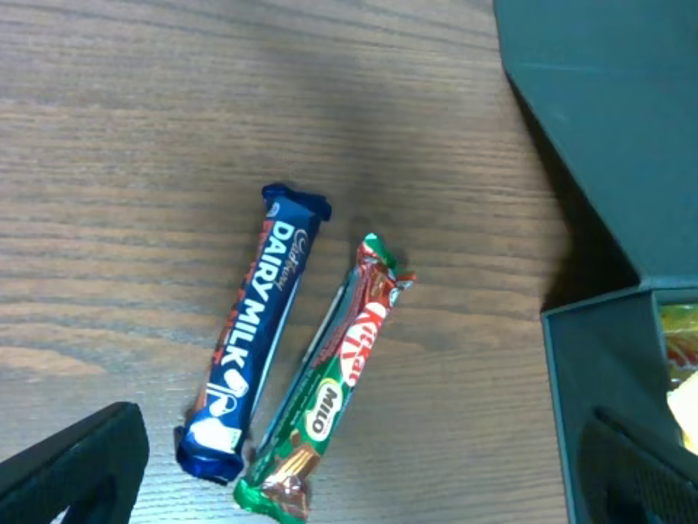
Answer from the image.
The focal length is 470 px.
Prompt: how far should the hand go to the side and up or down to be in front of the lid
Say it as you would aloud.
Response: Eight inches to the right, then zero inches up

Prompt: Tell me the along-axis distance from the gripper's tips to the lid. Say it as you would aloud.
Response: Eight inches

